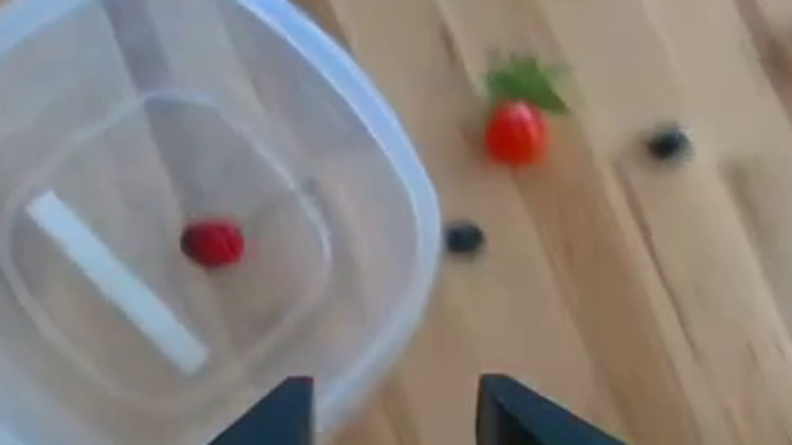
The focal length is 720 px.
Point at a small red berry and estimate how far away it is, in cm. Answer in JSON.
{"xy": [212, 243], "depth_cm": 27.5}
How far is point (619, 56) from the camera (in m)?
0.31
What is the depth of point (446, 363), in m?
0.29
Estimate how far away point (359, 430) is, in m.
0.28
